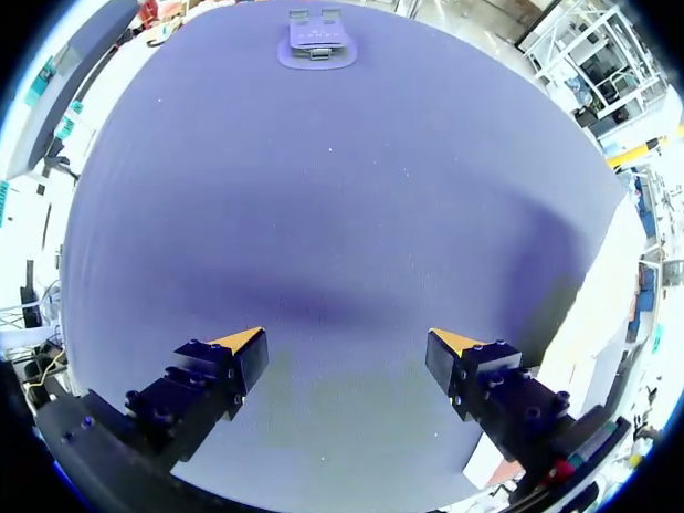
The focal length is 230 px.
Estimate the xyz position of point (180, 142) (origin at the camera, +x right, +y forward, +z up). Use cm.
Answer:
(-14.3, 15.0, 9.8)

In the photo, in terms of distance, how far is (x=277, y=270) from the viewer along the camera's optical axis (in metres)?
0.153

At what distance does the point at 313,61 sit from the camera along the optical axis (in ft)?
0.559

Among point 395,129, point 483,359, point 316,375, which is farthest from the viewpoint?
point 395,129

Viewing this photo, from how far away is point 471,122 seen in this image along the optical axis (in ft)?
0.604

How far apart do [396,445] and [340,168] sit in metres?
0.235

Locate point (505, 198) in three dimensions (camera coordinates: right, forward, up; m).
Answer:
(0.158, 0.180, 0.055)

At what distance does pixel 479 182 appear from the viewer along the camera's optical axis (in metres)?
0.177

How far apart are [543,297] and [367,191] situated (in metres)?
0.217

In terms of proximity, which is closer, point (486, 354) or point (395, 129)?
point (486, 354)

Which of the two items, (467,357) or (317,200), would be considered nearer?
(467,357)

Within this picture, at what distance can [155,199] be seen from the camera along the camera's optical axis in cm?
14.5

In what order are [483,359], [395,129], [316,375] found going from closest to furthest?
[483,359]
[316,375]
[395,129]

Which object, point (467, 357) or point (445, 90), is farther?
point (445, 90)

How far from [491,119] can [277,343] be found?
0.991 ft

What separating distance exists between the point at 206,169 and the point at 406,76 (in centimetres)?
21.0

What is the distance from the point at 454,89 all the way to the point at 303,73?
0.164 m

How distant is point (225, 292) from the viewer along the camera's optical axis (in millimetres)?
148

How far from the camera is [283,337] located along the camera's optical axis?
150 mm

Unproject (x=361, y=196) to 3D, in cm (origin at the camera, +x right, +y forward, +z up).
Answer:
(1.4, 16.4, 4.3)

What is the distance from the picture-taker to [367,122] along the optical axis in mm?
170

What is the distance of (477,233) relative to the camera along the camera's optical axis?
173 millimetres

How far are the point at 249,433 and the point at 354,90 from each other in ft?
1.016
